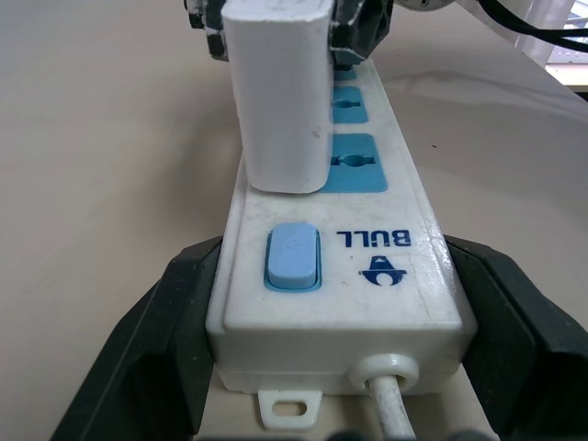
Estimate depth: the white charger. Answer in a sentence. Answer: In camera coordinates, the white charger has a depth of 0.076 metres.
Estimate depth: the switch. Answer in a sentence. Answer: In camera coordinates, the switch has a depth of 0.083 metres.
Estimate depth: the power strip. Answer in a sentence. Answer: In camera coordinates, the power strip has a depth of 0.082 metres.
How wide does the switch measure? Answer in a sentence. Answer: The estimated width of the switch is 0.012 metres.
